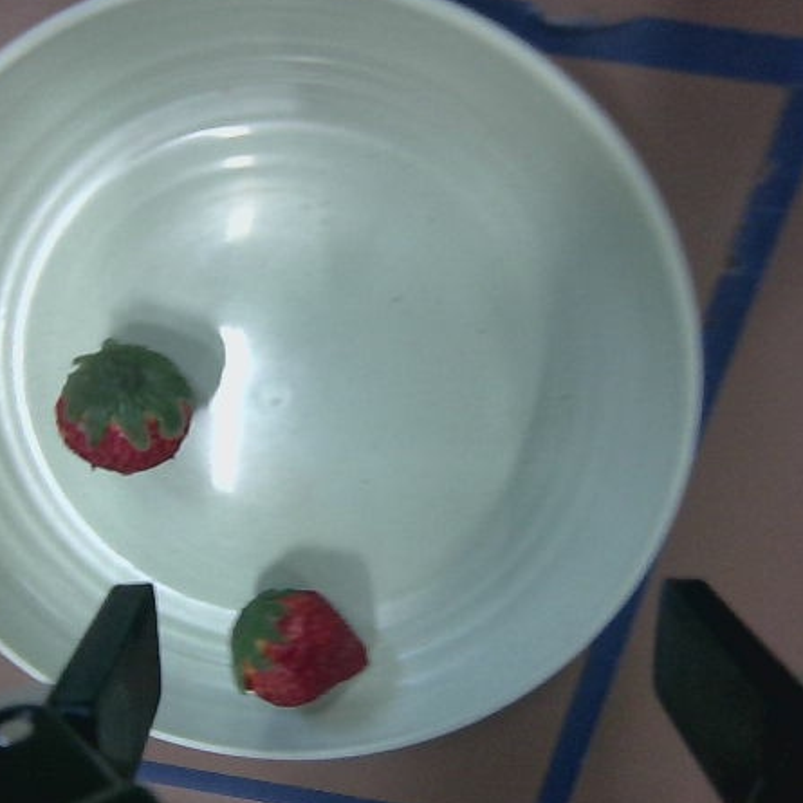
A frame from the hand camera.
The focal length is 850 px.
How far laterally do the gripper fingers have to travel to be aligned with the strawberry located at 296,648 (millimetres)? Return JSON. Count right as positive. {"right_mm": -26}
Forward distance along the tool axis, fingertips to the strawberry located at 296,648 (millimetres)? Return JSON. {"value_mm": 61}
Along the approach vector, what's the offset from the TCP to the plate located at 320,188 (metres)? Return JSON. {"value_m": 0.047}
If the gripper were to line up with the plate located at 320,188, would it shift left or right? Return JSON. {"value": "left"}
